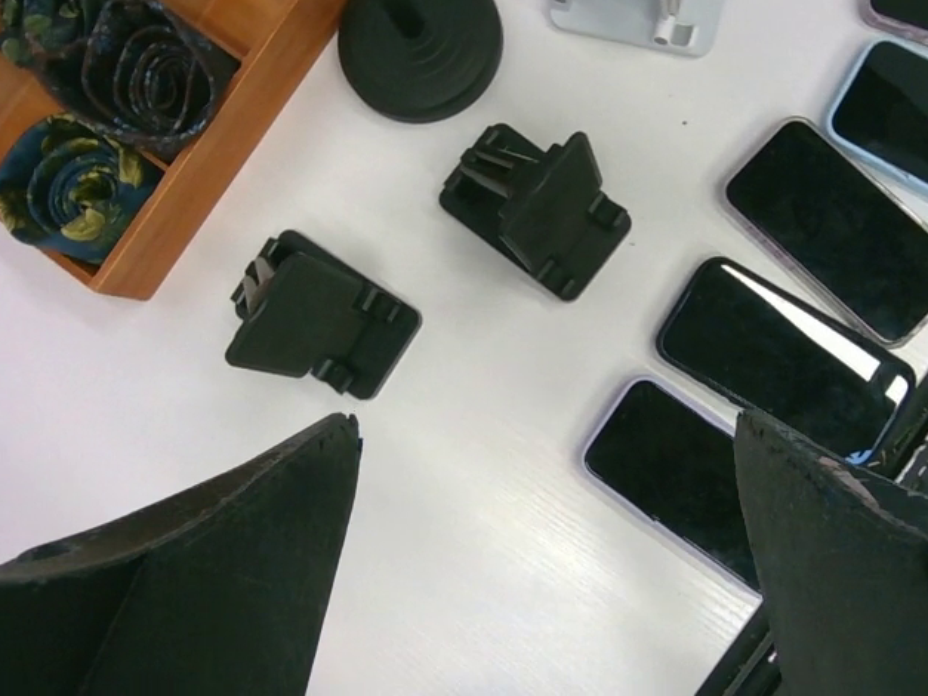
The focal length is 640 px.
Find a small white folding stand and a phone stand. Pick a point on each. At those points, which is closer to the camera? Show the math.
Small white folding stand: pixel (662, 18), depth ≈ 40.8 cm
Phone stand: pixel (523, 196), depth ≈ 32.2 cm
Comparison: 32.2 < 40.8
Closer to the camera: phone stand
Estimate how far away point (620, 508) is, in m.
0.406
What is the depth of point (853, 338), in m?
0.392
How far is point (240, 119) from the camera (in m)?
0.411
